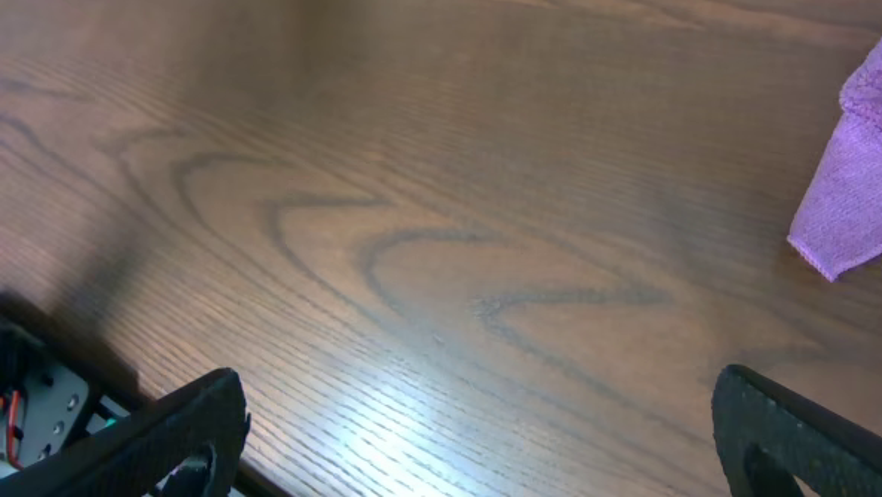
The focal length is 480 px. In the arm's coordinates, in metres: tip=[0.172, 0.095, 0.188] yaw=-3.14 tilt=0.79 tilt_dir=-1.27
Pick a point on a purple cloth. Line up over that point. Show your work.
Purple cloth: pixel (878, 200)
Where the gripper would land: (571, 393)
Error right in the picture ≈ 0.162 m
Error up in the picture ≈ 0.096 m
Picture right, in the arm's axes = (cos(yaw), sin(yaw)) = (cos(-3.14), sin(-3.14)) = (-1.000, -0.002)
Picture up, in the arm's axes = (-sin(yaw), cos(yaw)) = (0.002, -1.000)
Move = error right × picture right + error up × picture up = 0.162 × (-1.000, -0.002) + 0.096 × (0.002, -1.000) = (-0.162, -0.096) m
Target = tip + move = (0.172, 0.095) + (-0.162, -0.096) = (0.010, -0.001) m
Length of the move = √((-0.162)² + (-0.096)²) = 0.188 m
Lined up before the move (within 0.02 m)? 0.188 ≥ 0.02, so no
